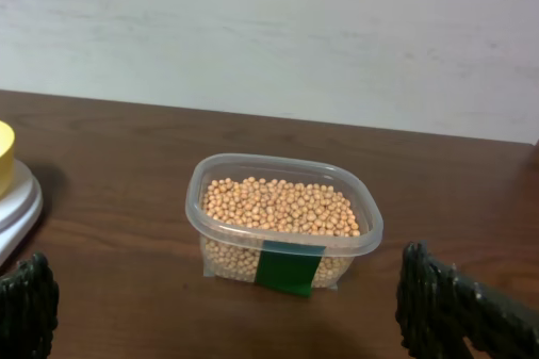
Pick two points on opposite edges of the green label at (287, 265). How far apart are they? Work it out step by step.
Real size ~ 4.4 cm
Endpoints: (260, 259), (314, 271)
Size in the image = sqrt((314 - 260)**2 + (271 - 259)**2) = 55 px
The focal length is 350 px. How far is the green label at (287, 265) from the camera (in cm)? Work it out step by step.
Distance = focal length * real size / size in the image = 350 * 4.4 / 55 = 28.0 cm
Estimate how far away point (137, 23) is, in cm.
55.0
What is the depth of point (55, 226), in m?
0.34
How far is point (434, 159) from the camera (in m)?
0.56
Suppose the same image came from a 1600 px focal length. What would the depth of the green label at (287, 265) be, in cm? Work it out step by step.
Distance = focal length * real size / size in the image = 1600 * 4.4 / 55 = 128.0 cm
